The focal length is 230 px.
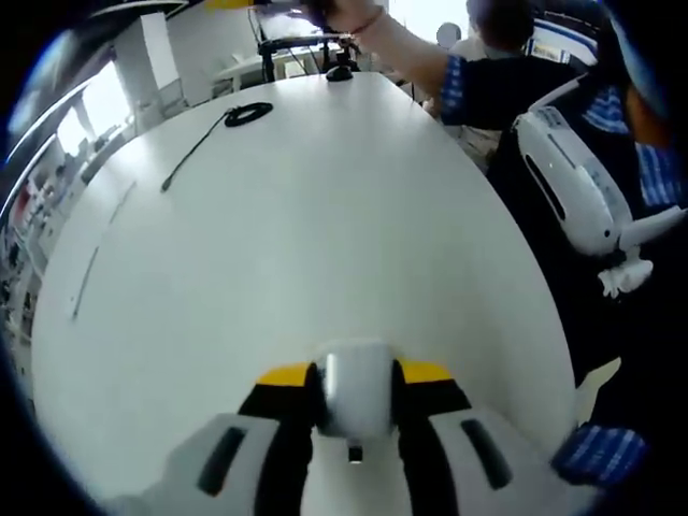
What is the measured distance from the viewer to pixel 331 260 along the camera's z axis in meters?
0.163

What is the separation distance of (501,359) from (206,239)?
0.258 meters

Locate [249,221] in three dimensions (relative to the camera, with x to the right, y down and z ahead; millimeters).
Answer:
(-89, -32, 188)

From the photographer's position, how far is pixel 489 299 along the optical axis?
0.140m

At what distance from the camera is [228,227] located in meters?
0.186

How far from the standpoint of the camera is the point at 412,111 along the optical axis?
32.3 cm

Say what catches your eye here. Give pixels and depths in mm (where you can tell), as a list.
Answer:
- white round table (321,216): 187 mm
- white charger adapter (355,402): 85 mm
- black Type-C cable (245,113)

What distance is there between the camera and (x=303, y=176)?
0.220 meters

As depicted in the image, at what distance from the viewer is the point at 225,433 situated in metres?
0.047

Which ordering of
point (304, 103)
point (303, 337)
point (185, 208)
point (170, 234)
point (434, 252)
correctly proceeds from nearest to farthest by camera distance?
1. point (303, 337)
2. point (434, 252)
3. point (170, 234)
4. point (185, 208)
5. point (304, 103)

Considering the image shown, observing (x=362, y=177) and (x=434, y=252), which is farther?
(x=362, y=177)

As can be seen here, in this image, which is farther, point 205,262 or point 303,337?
point 205,262

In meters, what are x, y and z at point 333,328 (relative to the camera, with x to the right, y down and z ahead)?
(-0.010, 0.044, 0.136)

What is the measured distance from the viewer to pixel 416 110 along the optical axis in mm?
328

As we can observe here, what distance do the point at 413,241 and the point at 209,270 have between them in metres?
0.167

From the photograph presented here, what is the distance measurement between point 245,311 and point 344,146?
0.695ft

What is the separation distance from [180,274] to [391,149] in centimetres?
26.0

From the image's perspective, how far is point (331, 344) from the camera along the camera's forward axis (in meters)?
0.130
